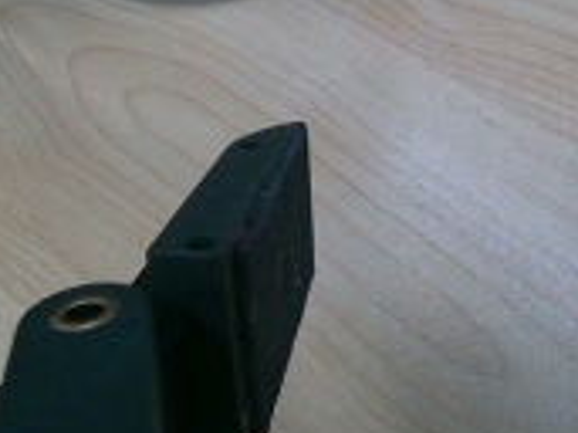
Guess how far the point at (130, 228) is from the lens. 6.0 inches
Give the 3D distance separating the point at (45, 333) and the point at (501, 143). 3.9 inches
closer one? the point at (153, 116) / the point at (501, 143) the point at (501, 143)
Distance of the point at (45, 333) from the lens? 2.8 inches
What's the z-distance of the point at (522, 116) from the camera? 5.7 inches
